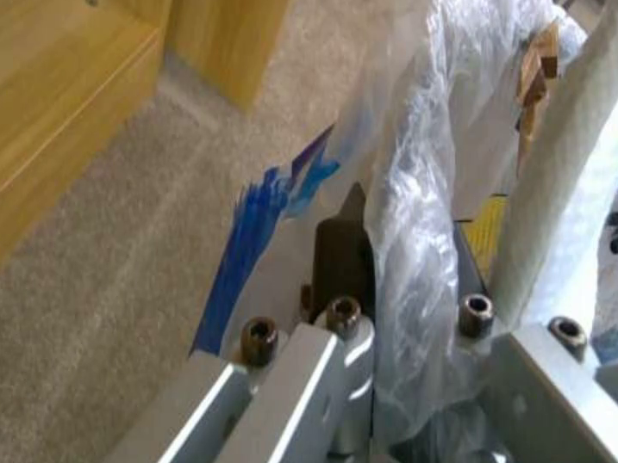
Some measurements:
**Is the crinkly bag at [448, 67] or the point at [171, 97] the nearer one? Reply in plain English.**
The crinkly bag at [448, 67] is closest.

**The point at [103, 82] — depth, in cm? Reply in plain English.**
About 48.0 cm from the camera.

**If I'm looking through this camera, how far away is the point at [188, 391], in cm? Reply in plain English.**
Estimated at 8.3 cm.

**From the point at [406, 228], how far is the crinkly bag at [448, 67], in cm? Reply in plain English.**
It comes to 4.8 cm.

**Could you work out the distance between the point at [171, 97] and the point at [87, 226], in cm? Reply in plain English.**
Straight line: 19.7 cm.

